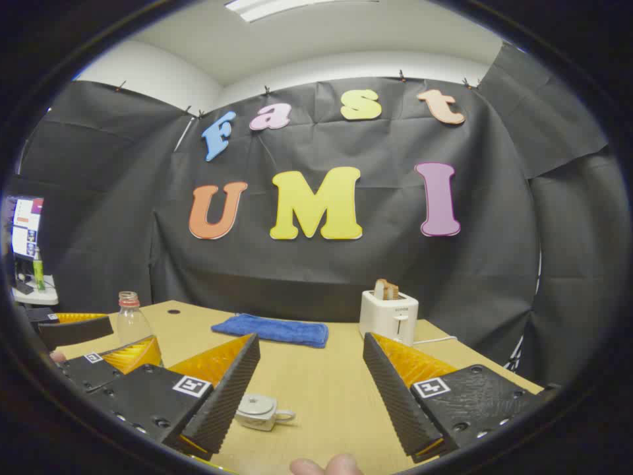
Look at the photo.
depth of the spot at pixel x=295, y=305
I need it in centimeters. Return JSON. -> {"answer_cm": 73.4}
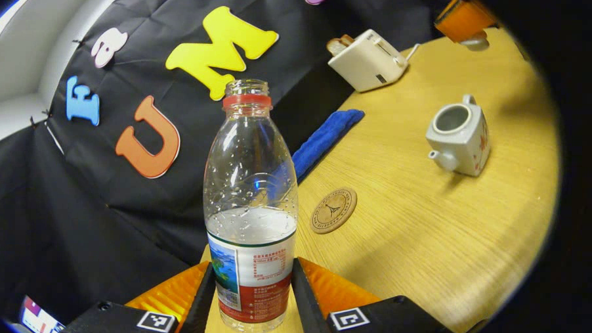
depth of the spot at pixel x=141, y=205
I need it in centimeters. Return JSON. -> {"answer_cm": 64.7}
